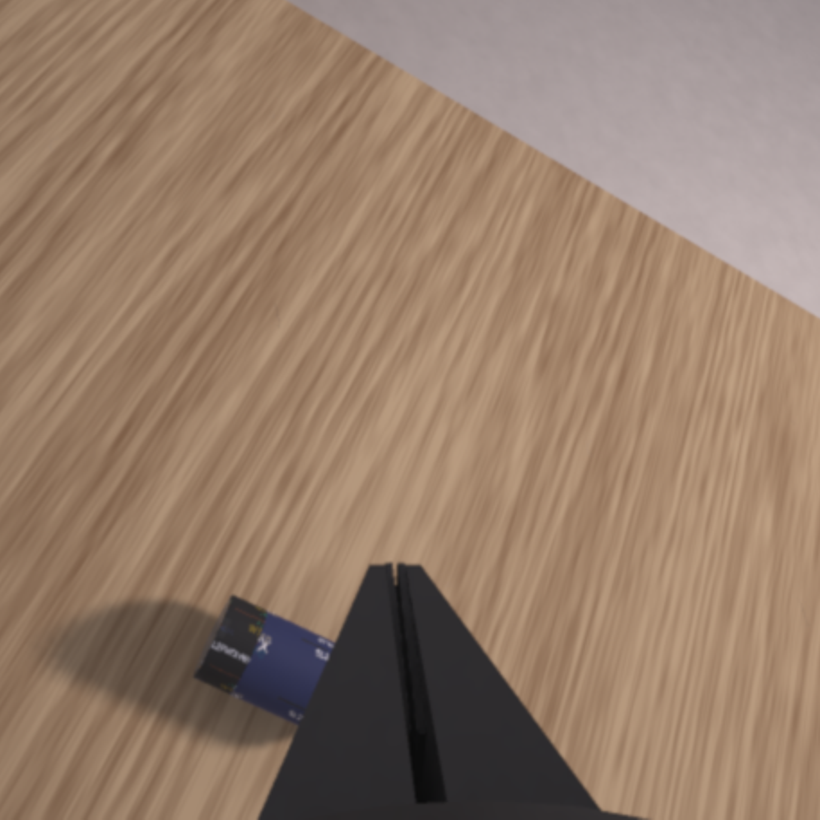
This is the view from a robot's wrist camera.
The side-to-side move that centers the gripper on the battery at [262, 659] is 3.6 cm to the left.
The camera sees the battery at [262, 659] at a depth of 25.2 cm.
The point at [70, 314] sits 25.5 cm from the gripper's fingertips.
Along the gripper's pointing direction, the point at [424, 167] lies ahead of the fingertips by 33.9 cm.
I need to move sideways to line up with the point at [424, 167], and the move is 4.3 cm to the right.
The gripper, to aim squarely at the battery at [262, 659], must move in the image down.
